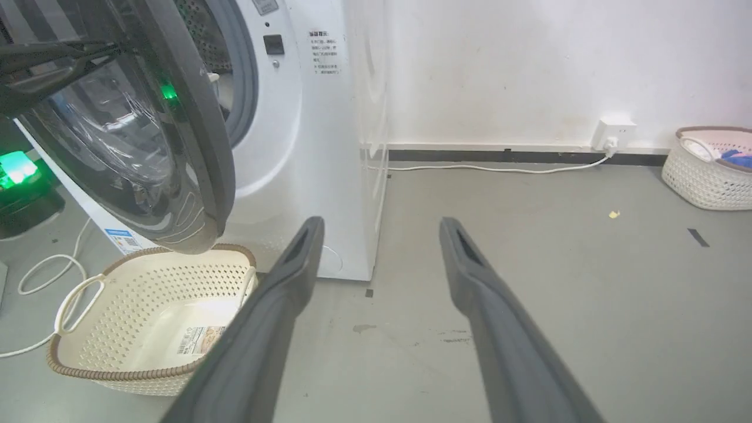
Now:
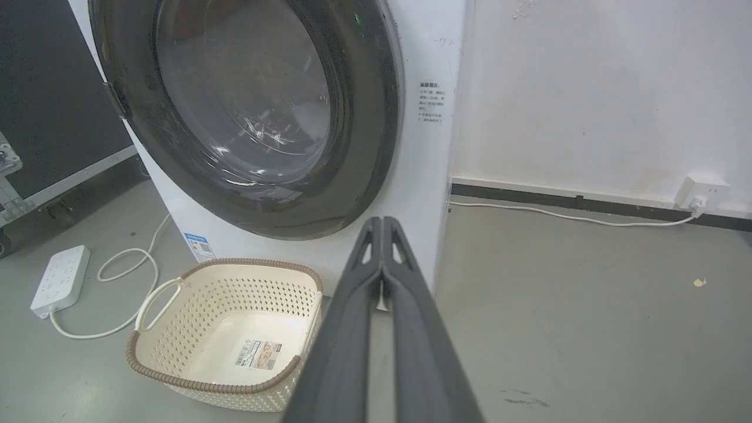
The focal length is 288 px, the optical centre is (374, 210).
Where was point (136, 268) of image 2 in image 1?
[61, 275]
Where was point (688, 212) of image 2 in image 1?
[603, 154]
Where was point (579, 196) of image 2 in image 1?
[507, 149]
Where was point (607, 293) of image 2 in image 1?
[534, 234]
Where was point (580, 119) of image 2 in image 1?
[499, 74]
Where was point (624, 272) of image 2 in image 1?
[549, 214]
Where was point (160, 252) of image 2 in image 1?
[87, 255]
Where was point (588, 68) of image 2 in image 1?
[502, 22]
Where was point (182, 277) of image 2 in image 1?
[104, 273]
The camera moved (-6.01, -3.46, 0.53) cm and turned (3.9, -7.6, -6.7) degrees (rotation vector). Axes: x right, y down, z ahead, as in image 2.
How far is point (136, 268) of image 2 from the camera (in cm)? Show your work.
Match in image 1: (61, 275)
Lens distortion: too large to triangulate
Estimated depth ≈ 79.6 cm
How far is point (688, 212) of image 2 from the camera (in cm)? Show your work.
Match in image 1: (603, 154)
Lens distortion: too large to triangulate
Estimated depth ≈ 78.7 cm
